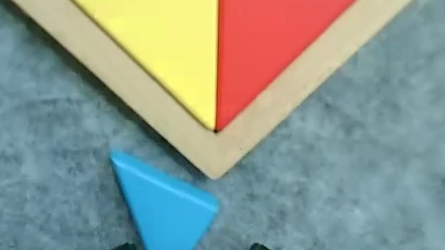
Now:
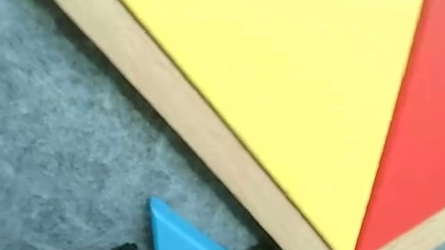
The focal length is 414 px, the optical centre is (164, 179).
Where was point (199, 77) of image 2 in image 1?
out of view
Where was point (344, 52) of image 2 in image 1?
out of view
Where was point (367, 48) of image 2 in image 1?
out of view
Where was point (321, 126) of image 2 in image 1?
out of view
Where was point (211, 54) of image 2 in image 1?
out of view
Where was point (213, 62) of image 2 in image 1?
out of view
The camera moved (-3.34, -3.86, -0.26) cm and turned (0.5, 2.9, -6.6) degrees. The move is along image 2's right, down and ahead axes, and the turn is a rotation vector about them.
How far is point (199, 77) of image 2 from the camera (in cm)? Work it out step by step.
Same point in image 1: out of view, so can't triangulate
Estimated depth ≈ 9.0 cm
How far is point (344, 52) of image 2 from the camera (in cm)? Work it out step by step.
Same point in image 1: out of view, so can't triangulate
Estimated depth ≈ 8.7 cm
